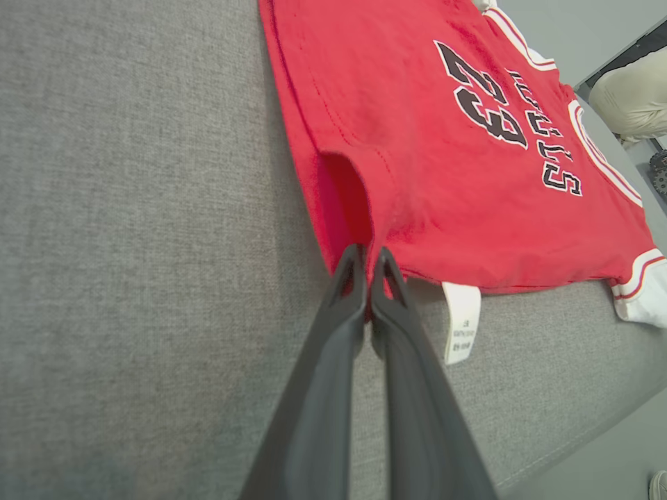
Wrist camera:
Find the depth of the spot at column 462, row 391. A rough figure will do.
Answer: Roughly 15 centimeters.
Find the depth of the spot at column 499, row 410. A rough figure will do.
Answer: Roughly 16 centimeters.
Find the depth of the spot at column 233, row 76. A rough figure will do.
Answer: Roughly 14 centimeters.
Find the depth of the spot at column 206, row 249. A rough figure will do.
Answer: Roughly 11 centimeters.
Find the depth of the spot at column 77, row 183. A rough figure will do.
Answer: Roughly 10 centimeters.
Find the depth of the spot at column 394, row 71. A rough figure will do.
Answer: Roughly 19 centimeters.
